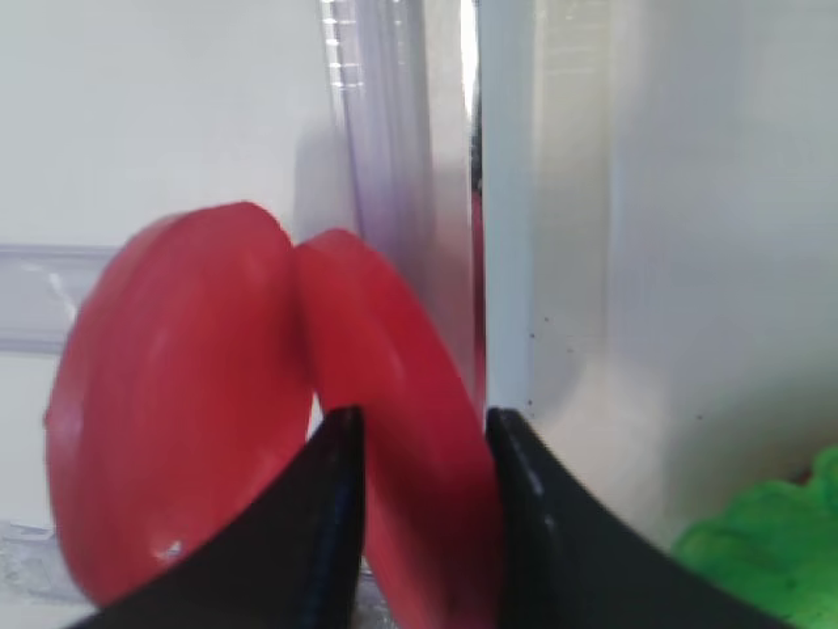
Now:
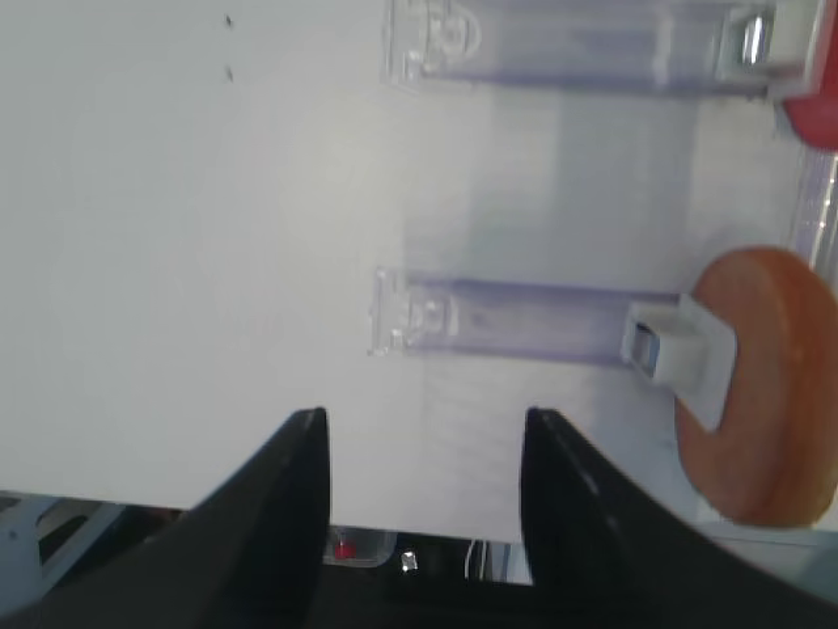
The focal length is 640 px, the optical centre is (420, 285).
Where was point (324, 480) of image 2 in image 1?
on the gripper
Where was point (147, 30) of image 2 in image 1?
out of view
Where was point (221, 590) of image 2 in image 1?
on the gripper
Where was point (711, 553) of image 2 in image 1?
on the gripper
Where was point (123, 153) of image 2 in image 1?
out of view
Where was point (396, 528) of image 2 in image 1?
out of view
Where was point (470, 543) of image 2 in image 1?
out of view
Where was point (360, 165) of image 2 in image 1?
out of view
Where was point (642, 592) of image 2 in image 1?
on the gripper
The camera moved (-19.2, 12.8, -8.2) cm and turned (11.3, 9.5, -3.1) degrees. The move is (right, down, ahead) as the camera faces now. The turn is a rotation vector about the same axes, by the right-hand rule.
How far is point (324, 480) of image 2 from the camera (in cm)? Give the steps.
In image 1: it moves with the camera, so can't triangulate
Estimated depth ~ 11.7 cm
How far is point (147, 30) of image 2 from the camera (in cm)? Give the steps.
In image 1: out of view, so can't triangulate
Estimated depth ~ 25.7 cm
